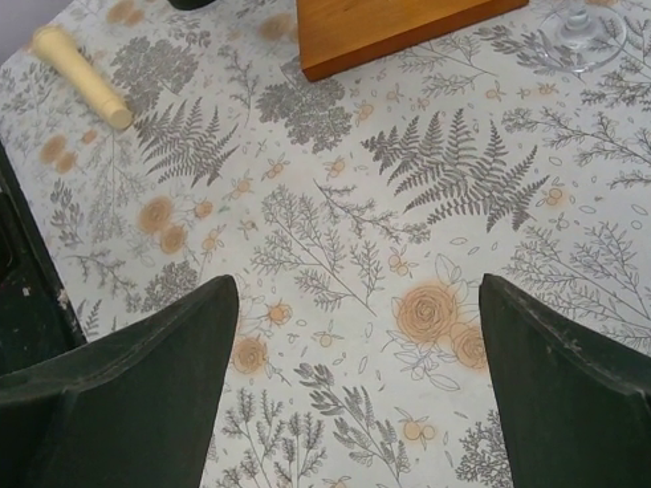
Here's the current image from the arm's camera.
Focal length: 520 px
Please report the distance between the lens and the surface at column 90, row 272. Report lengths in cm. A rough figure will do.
Approx. 52 cm
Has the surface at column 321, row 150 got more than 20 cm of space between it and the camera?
Yes
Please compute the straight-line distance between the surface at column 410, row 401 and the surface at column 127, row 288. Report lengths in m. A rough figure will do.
Approx. 0.28 m
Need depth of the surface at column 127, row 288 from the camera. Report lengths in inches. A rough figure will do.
Approx. 19 in
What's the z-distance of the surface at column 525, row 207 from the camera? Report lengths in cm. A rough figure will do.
Approx. 36 cm
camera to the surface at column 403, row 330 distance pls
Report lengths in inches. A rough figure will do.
Approx. 14 in
